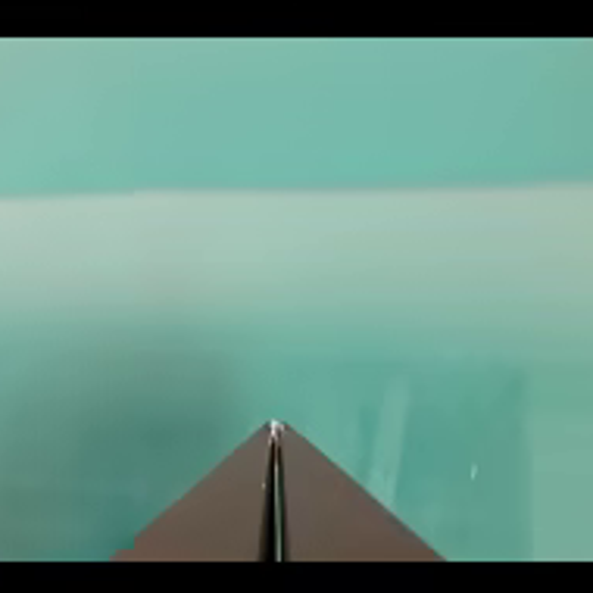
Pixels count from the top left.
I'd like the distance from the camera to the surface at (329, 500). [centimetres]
12.4 cm or so.
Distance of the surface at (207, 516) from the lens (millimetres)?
Around 115 mm.
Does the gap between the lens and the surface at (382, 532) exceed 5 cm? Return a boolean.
true
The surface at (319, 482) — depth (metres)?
Close to 0.133 m.
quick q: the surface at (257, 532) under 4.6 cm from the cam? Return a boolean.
false
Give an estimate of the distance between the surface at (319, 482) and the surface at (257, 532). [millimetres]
My estimate is 25 mm.
